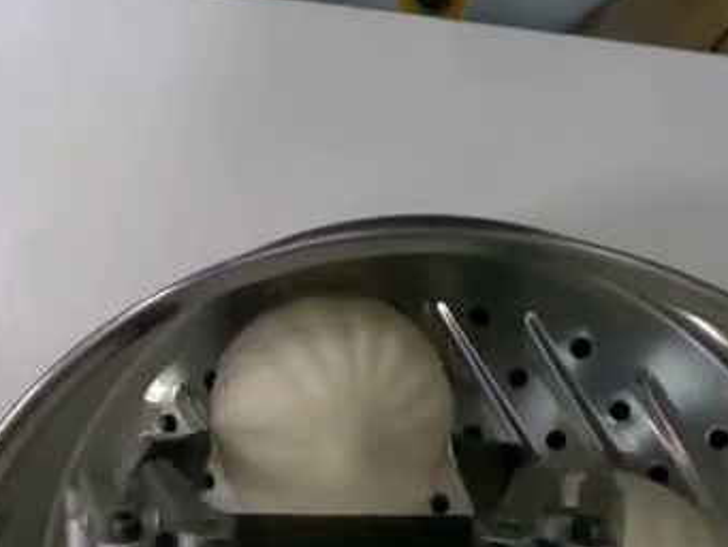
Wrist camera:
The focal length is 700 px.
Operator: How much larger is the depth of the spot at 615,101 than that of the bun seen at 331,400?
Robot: Roughly 157 mm.
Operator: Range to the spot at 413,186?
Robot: Roughly 386 mm.
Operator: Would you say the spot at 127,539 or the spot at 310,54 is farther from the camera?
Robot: The spot at 310,54.
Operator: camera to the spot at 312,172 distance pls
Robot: Roughly 387 mm.
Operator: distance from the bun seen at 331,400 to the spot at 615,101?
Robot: Roughly 249 mm.
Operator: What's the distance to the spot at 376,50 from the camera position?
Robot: Roughly 382 mm.
